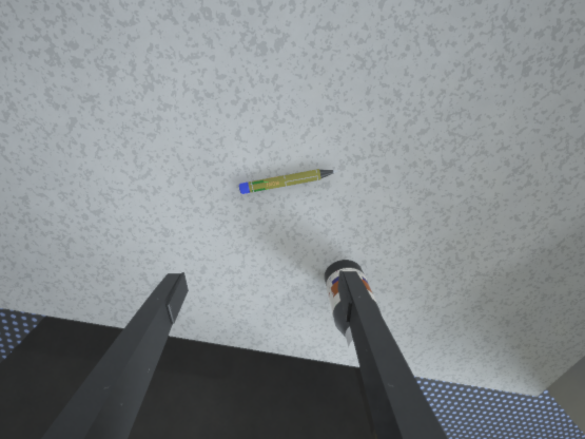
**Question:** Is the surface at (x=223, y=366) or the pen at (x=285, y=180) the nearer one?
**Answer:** The pen at (x=285, y=180) is the nearer one.

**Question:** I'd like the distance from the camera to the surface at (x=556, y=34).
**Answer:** Depth: 21.6 cm.

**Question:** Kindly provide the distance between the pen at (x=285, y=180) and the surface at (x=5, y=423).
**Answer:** About 60.4 cm.

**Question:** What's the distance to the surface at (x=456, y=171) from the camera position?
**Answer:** The depth is 26.2 cm.

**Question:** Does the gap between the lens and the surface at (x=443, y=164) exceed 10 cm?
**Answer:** yes

